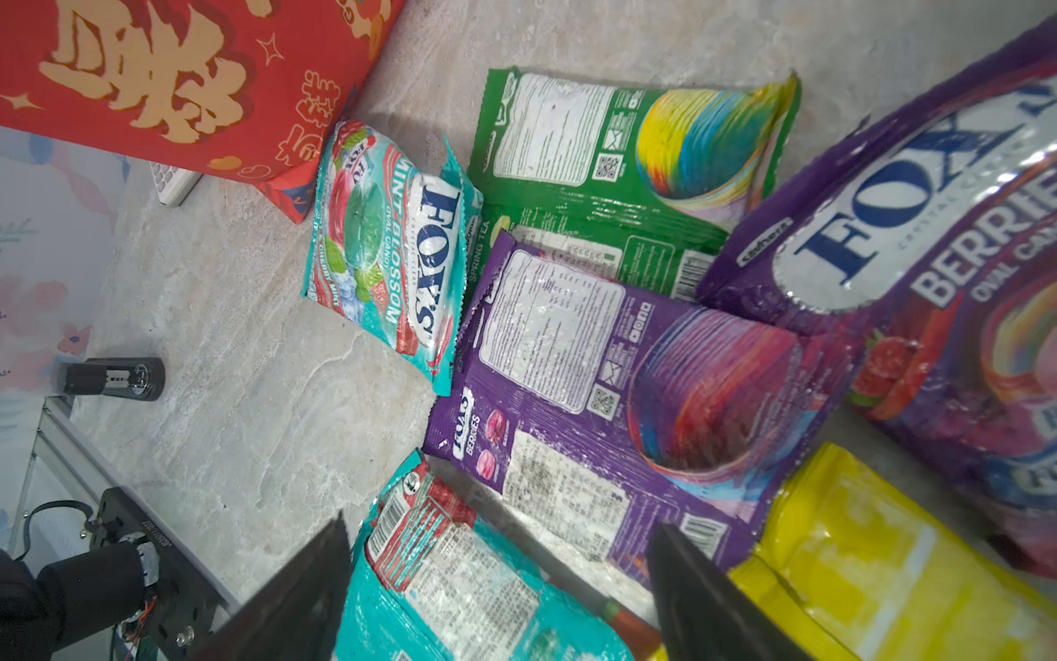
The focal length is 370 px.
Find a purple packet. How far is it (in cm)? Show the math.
Pixel: (636, 409)
Edge pixels: (455, 363), (784, 478)
Apparent size = sqrt((784 - 455)**2 + (478 - 363)**2) = 349 px
Physical size ~ 15.2 cm
Distance from the camera = focal length * physical size / apparent size = 370 * 15.2 / 349 = 16.1 cm
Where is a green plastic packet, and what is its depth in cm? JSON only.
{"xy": [618, 177], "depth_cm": 17.3}
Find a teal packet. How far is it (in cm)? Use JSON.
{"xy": [394, 218], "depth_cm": 21.1}
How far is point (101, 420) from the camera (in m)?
0.42
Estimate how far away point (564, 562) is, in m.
0.20
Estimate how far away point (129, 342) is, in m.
0.41
